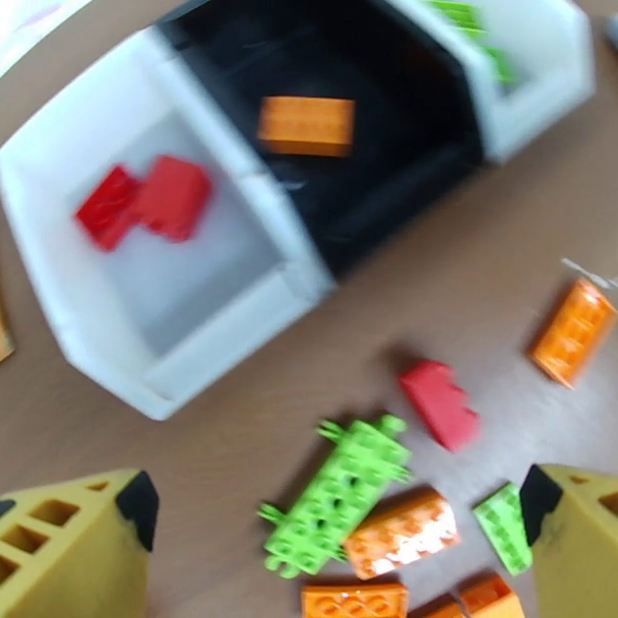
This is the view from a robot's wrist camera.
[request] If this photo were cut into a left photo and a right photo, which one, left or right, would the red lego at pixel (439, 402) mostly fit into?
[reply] right
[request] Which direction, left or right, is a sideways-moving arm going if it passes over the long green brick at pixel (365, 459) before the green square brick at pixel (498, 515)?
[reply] right
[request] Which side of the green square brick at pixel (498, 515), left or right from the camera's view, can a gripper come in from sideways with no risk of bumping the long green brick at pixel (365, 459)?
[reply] right
